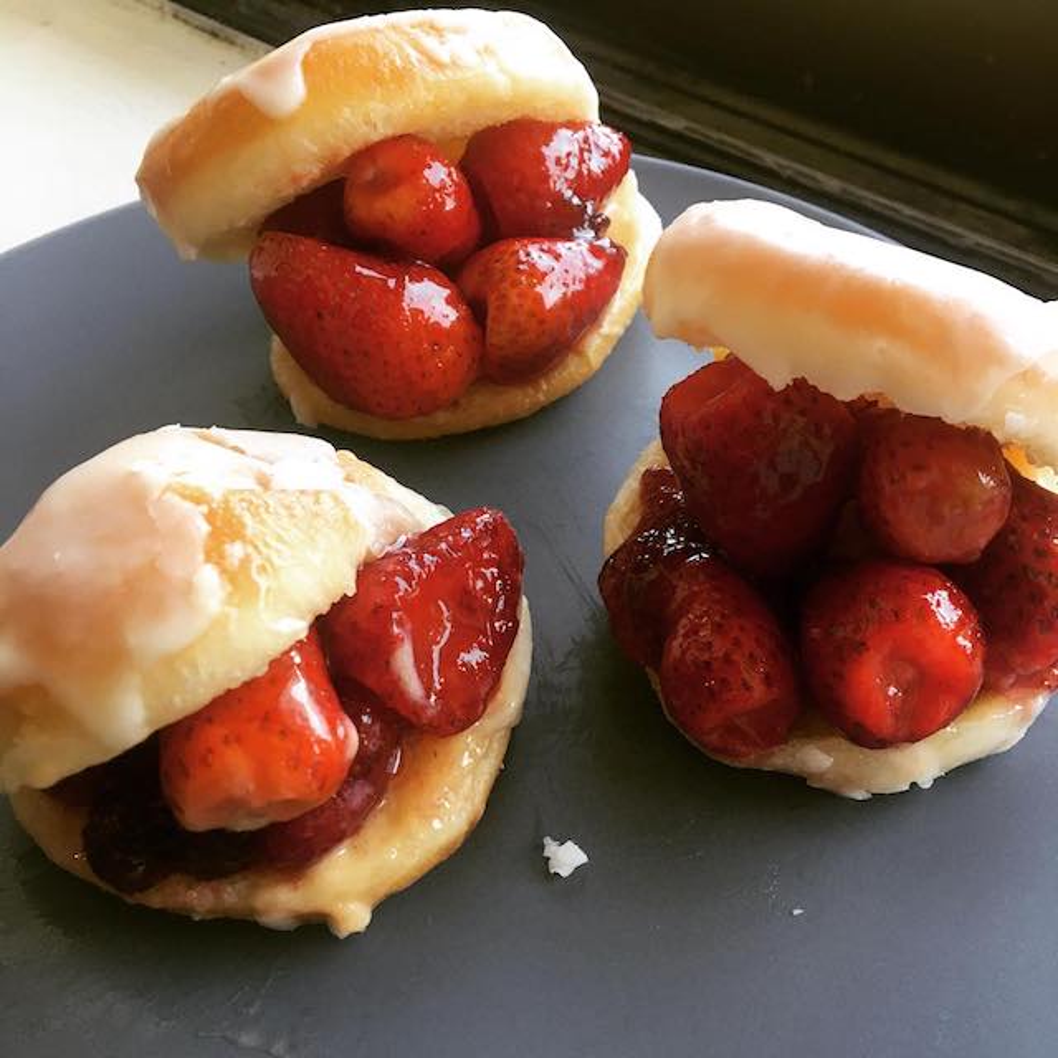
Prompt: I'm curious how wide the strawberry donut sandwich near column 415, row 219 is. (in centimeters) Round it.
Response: 8 cm

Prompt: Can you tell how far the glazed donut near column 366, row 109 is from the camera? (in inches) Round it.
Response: Looks like 14 in.

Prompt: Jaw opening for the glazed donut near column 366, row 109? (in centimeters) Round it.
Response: Something like 8 cm.

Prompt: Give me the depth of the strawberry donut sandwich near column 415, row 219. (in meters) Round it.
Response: Approximately 0.35 m.

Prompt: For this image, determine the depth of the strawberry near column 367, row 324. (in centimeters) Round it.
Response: 35 cm or so.

